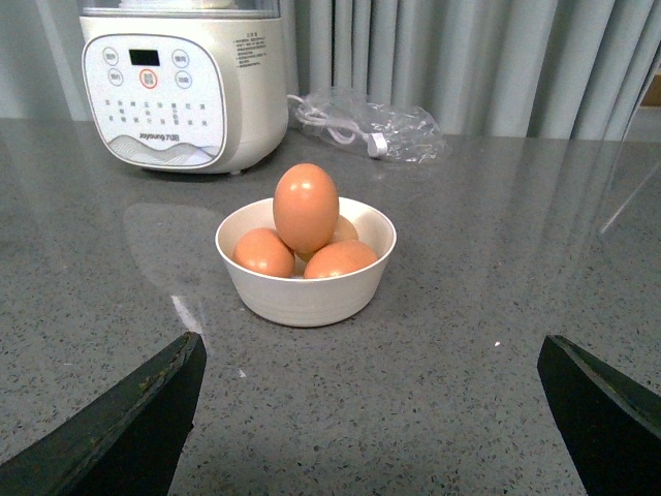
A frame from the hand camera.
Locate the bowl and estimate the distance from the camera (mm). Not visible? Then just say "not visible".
<305, 302>, 240 mm

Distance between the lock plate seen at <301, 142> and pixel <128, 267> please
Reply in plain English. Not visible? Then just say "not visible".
not visible

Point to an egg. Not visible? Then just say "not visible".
<307, 207>

